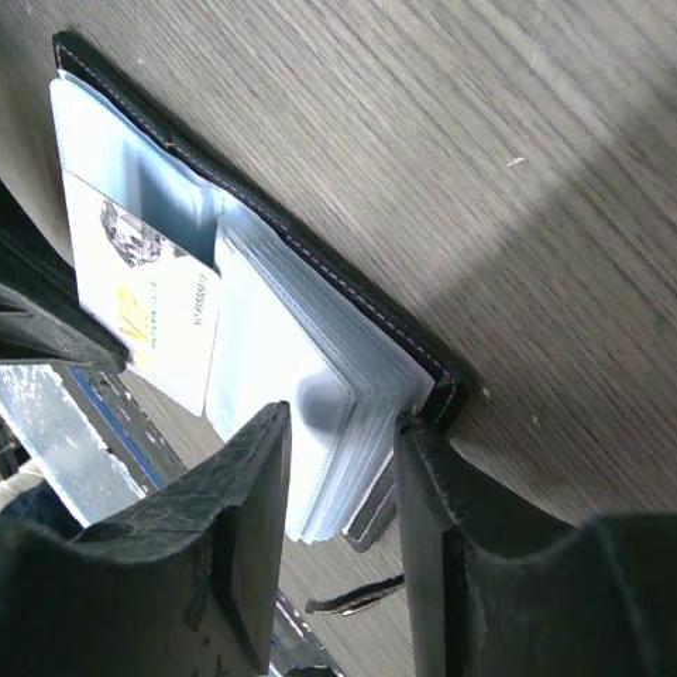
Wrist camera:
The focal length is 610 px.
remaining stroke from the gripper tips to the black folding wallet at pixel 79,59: 0.090 m
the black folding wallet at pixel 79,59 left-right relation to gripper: left
